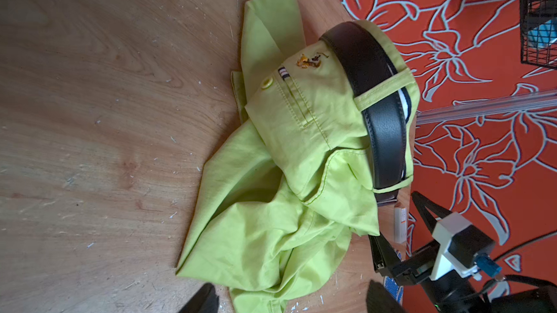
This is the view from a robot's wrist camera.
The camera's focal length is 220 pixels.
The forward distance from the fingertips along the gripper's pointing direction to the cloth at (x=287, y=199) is 16 centimetres.
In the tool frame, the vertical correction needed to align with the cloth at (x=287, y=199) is 6 centimetres down.
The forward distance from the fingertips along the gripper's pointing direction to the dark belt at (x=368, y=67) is 17 centimetres.
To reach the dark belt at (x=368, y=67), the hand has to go right.
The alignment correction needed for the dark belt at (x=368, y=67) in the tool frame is 8 centimetres to the right and 8 centimetres up.
